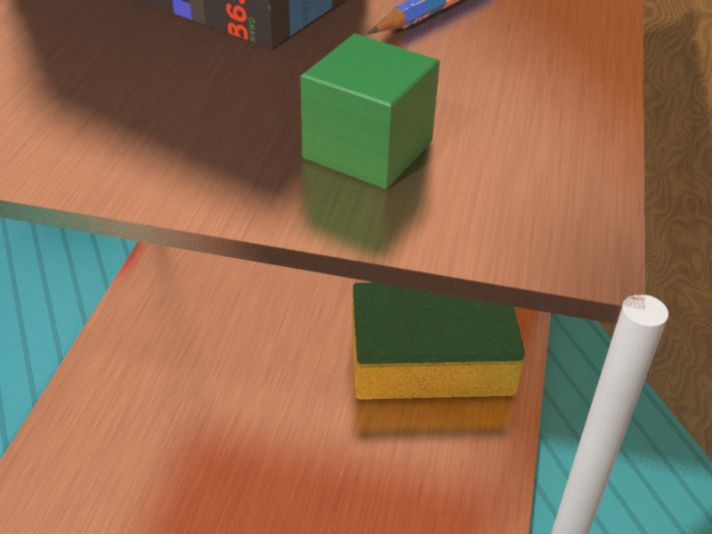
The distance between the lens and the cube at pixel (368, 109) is 23.5 centimeters.
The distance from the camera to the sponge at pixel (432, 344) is 47.8 centimeters.
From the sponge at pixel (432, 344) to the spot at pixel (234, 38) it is 22.2 centimeters.
